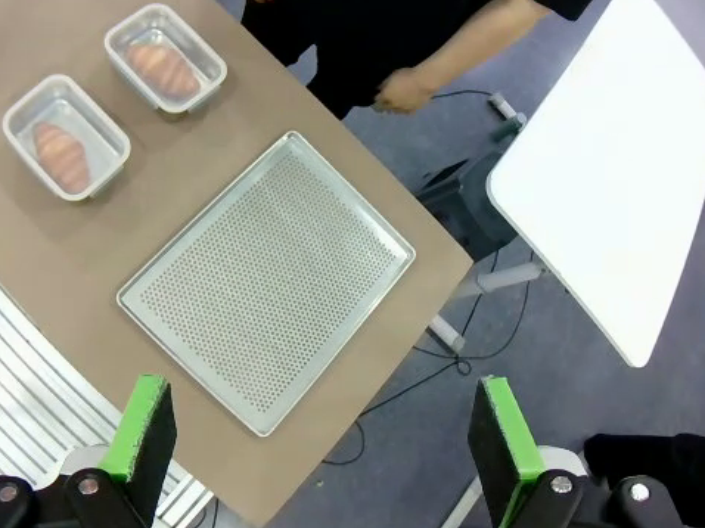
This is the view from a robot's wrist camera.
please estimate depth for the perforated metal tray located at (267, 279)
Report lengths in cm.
Approximately 83 cm.
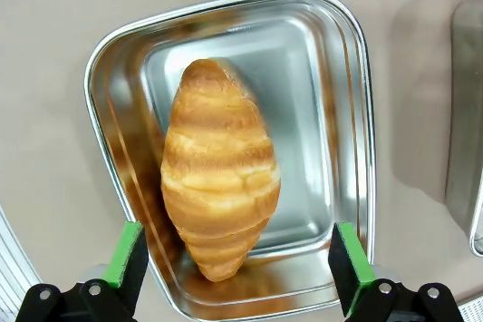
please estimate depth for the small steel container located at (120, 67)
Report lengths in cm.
Approximately 17 cm.
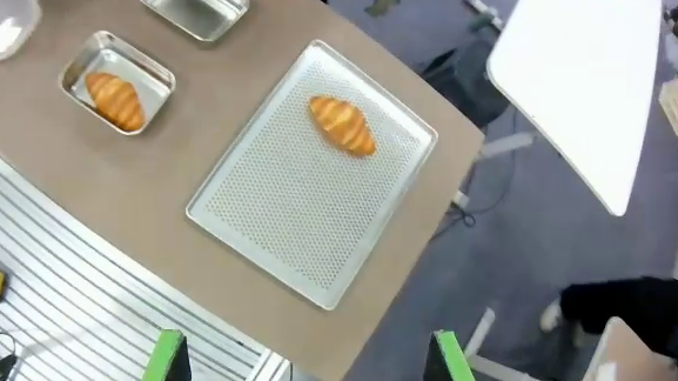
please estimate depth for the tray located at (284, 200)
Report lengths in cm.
Approximately 73 cm.
